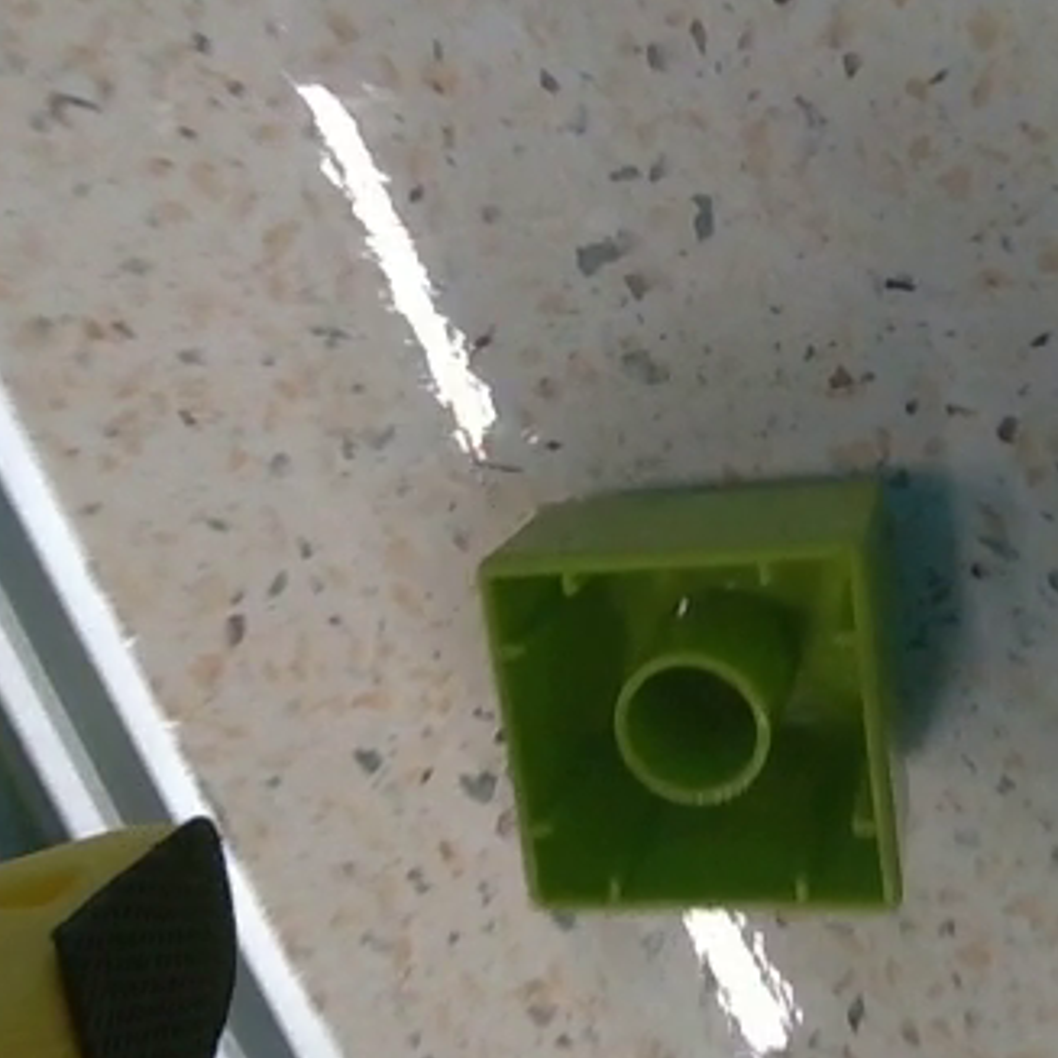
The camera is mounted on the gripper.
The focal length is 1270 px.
Input: is the green brick thinner than 60 millimeters across
(Y/N)
Output: Y
Input: Need depth of the green brick from the camera.
Output: 106 millimeters
